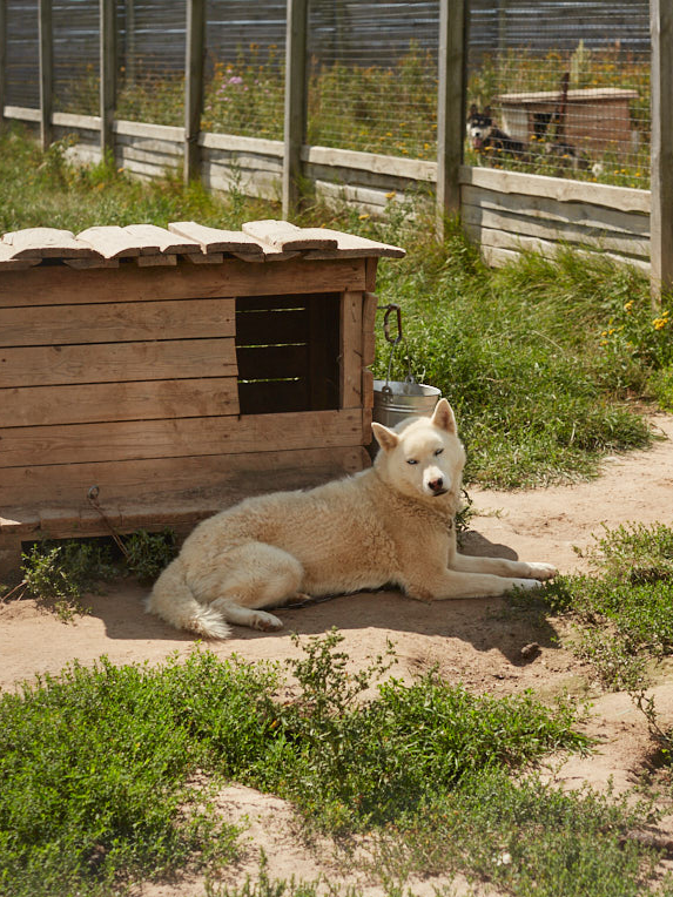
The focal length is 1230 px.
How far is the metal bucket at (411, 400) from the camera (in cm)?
613.7
